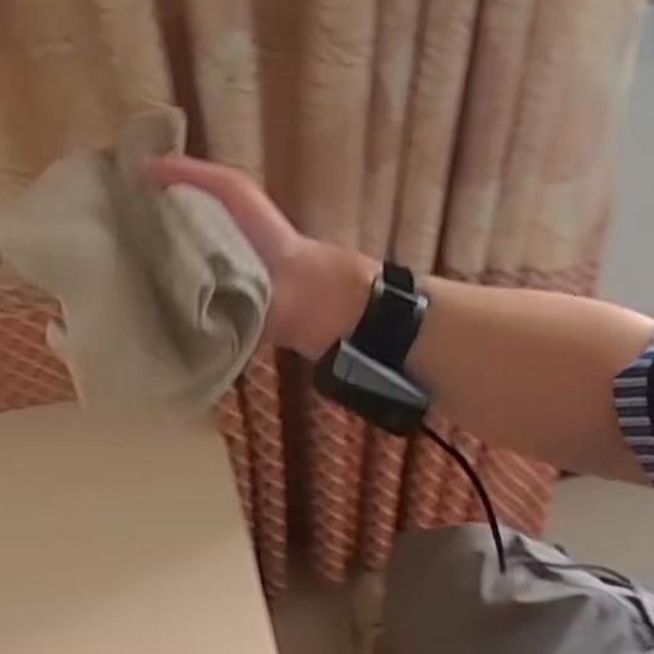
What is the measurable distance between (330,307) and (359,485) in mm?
803

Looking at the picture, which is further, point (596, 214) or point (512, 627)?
point (596, 214)

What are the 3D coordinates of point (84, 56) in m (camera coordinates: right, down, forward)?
(-0.257, -0.286, 0.884)

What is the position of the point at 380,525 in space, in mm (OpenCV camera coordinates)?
(86, 318, 1352)

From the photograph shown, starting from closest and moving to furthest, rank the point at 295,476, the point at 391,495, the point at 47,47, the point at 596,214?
the point at 47,47
the point at 596,214
the point at 295,476
the point at 391,495

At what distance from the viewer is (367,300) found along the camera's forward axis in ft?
1.77

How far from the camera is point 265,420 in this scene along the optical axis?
1.10 metres

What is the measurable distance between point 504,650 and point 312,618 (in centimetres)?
59.3

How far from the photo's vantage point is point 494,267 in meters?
1.07

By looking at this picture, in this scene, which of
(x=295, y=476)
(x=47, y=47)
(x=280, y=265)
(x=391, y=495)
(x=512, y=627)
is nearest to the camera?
(x=280, y=265)

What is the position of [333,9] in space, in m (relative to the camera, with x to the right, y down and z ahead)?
(0.006, -0.297, 0.800)

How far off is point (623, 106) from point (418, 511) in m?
0.68

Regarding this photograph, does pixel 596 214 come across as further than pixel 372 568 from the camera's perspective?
No

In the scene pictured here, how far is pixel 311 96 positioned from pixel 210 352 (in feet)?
1.43

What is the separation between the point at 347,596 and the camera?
52.30 inches

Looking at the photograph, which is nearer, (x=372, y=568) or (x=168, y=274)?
(x=168, y=274)

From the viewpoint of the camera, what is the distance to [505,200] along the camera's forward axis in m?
1.01

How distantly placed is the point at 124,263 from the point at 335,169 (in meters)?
0.47

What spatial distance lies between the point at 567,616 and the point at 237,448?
19.94 inches

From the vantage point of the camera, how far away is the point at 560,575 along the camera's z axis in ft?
2.62

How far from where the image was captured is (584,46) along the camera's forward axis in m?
0.90

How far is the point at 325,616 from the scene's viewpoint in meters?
1.31

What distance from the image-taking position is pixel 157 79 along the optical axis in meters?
0.80
